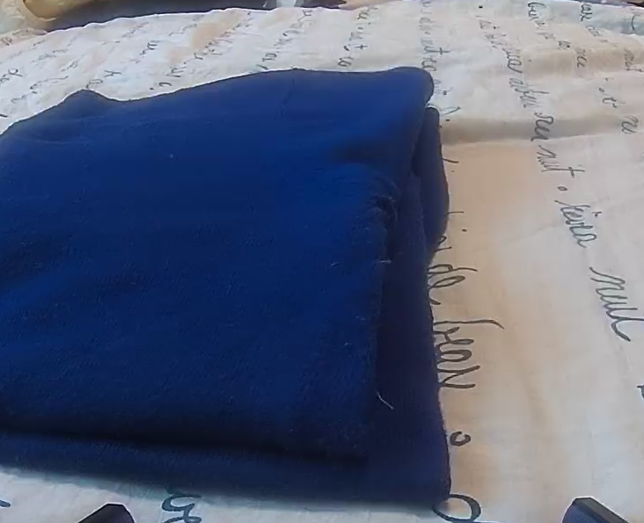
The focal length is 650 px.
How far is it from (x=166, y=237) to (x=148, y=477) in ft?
0.264

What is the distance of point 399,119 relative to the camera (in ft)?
0.882

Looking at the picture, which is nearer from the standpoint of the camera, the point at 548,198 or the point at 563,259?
the point at 563,259

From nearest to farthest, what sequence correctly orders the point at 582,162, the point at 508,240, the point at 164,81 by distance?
the point at 508,240, the point at 582,162, the point at 164,81

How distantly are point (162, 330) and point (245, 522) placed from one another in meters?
0.056

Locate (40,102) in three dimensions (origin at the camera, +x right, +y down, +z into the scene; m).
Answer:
(-0.212, -0.126, 0.460)

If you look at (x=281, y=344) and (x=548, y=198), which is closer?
(x=281, y=344)

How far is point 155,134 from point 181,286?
0.121 metres

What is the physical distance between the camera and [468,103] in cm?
40.5

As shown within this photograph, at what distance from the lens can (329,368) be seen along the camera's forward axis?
15.4 cm

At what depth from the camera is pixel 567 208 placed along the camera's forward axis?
0.276 meters

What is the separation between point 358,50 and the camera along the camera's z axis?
0.526 m

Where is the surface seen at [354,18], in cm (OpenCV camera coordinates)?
(3.3, -26.4, 67.6)

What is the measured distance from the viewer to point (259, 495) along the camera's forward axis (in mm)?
147

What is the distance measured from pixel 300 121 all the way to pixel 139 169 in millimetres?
75

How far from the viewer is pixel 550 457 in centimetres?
15.4

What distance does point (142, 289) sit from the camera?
185mm

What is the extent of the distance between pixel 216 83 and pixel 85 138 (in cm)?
10.1

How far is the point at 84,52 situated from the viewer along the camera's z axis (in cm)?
60.5

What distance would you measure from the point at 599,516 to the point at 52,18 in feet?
2.929

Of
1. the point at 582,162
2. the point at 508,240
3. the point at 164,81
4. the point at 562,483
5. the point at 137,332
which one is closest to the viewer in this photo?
the point at 562,483

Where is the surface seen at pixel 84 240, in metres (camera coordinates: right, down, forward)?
(-0.077, -0.008, 0.205)

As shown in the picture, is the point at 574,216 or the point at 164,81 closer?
the point at 574,216
